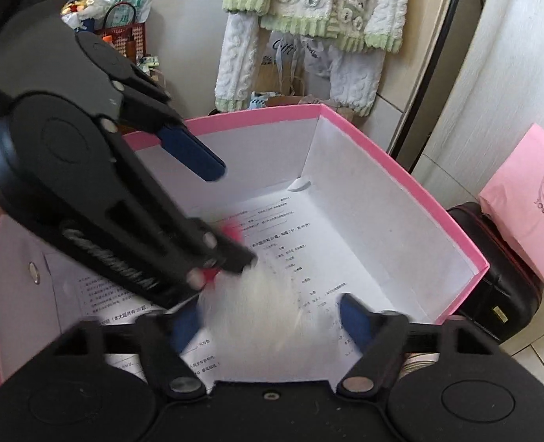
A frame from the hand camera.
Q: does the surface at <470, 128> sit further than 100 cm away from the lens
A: No.
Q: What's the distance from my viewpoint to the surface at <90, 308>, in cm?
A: It's roughly 19.7 cm from the lens.
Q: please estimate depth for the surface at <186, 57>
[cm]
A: Around 117.6 cm.
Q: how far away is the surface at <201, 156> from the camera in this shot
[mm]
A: The depth is 189 mm.
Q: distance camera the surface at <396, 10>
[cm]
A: Estimated at 64.9 cm.
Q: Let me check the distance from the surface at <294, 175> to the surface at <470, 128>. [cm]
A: Roughly 64.4 cm in a straight line.
